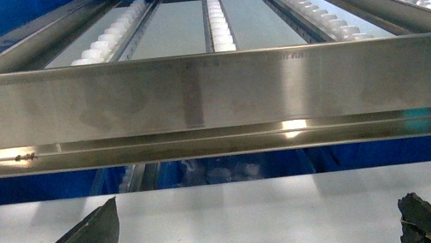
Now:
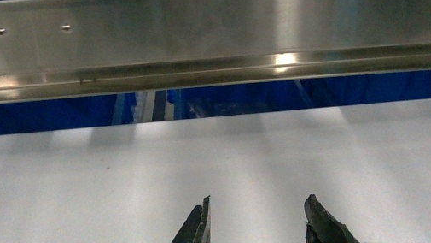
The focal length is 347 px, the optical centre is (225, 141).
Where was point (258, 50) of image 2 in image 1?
[201, 125]
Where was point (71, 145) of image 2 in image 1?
[13, 222]
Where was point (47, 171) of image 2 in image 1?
out of view
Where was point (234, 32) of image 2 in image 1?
[170, 106]
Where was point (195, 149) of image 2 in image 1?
[144, 228]
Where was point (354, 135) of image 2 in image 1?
[326, 210]
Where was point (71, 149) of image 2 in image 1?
[11, 228]
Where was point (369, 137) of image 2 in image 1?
[344, 212]
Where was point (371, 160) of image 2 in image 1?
[344, 242]
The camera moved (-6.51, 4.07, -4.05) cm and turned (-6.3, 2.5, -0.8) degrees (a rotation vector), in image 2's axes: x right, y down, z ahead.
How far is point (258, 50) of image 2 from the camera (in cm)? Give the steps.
Match in image 1: (201, 125)
Lens distortion: small
With the camera's turn undone = (201, 125) rotated by (6.3, -2.5, 0.8) degrees = (186, 86)
Parallax in x = 186 - 258 = -72 px
Pixels from centre = 186 - 225 = -39 px
Depth = (focal length × move right - pixels from centre × move ahead) / parallax = (347 × (-6.51) - (-39) × (-4.05)) / (-72) = (-2258.97 - 157.95) / (-72) = -2416.92 / (-72) = 33.6 cm
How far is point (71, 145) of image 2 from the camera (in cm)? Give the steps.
Match in image 1: (13, 222)
Lens distortion: small
With the camera's turn undone = (13, 222) rotated by (6.3, -2.5, 0.8) degrees = (-5, 181)
Parallax in x = -5 - 71 = -76 px
Pixels from centre = -5 - 225 = -230 px
Depth = (focal length × move right - pixels from centre × move ahead) / parallax = (347 × (-6.51) - (-230) × (-4.05)) / (-76) = (-2258.97 - 931.5) / (-76) = -3190.47 / (-76) = 42.0 cm
